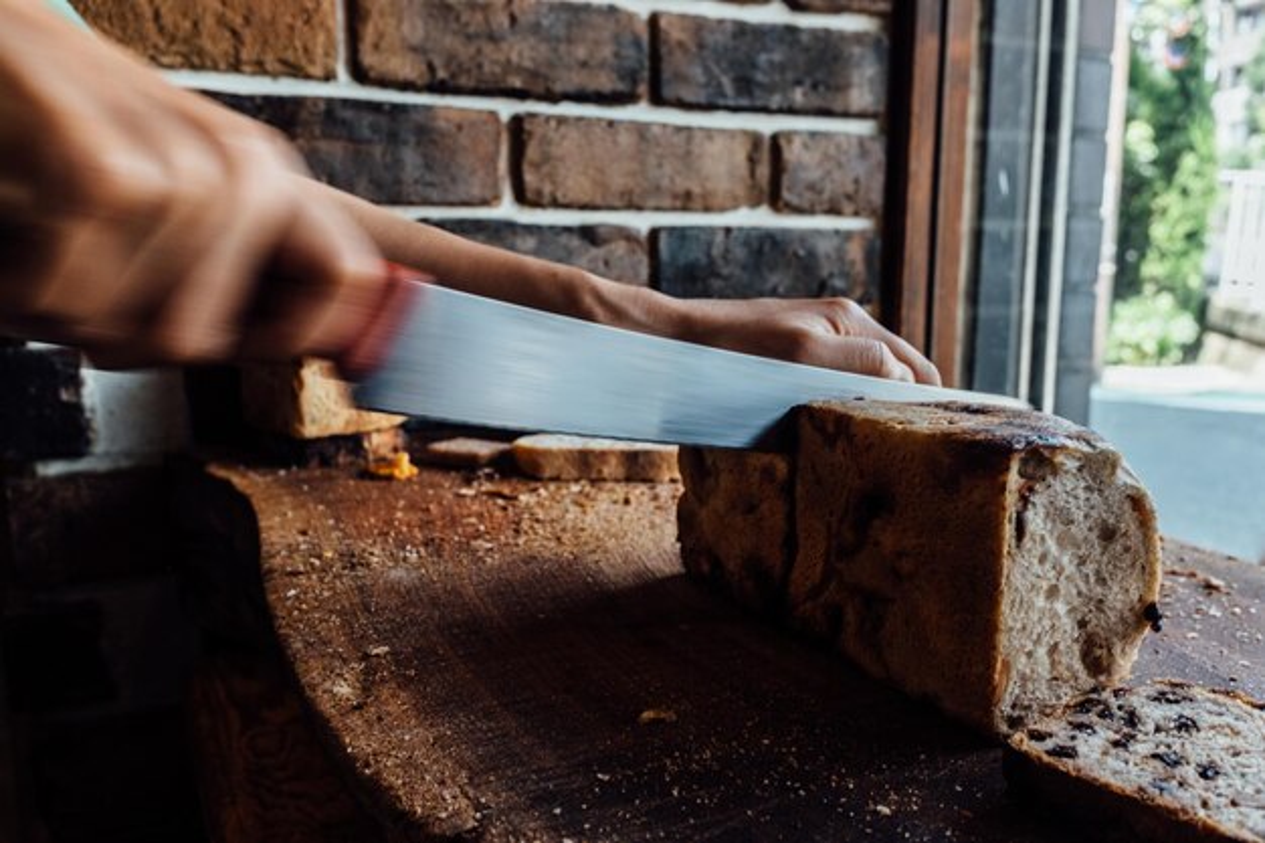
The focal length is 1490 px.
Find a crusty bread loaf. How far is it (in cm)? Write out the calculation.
Pixel: (952, 550)
Edge pixels: (690, 490), (1154, 599)
Size in pixels = √((1154 - 690)² + (599 - 490)²) = 477 px
Actual size ≈ 16.8 cm
Depth = focal length · actual size / size in pixels = 1490 · 16.8 / 477 = 52.5 cm
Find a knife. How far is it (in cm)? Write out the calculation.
Pixel: (585, 377)
Edge pixels: (354, 352), (1021, 407)
Size in pixels = √((1021 - 354)² + (407 - 352)²) = 669 px
Actual size ≈ 22.8 cm
Depth = focal length · actual size / size in pixels = 1490 · 22.8 / 669 = 50.8 cm
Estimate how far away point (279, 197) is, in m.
0.420
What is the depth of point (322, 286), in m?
0.439
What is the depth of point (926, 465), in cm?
52.2
